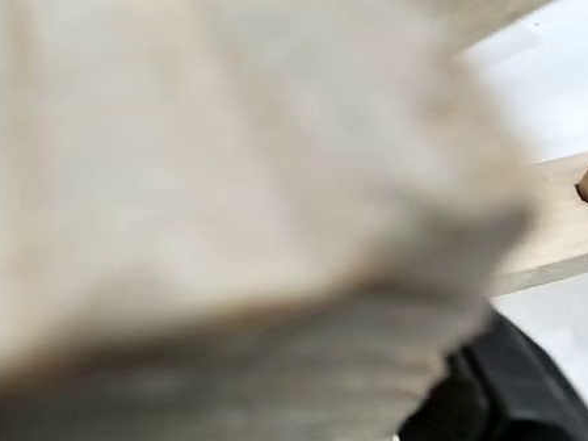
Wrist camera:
**Estimate how far from the lens the spot at pixel column 104, row 242 is. In centimeters, please.**
5.1

**Checking: how far is the spot at pixel column 419, row 247 from my camera right now, in centimeters?**
6.8

**Find the distance between the spot at pixel column 134, row 400 and the camera. In centimeters, please.**
5.0

**how far the spot at pixel column 32, row 289 from the spot at pixel column 160, row 268
In centimeters, please.**
1.5

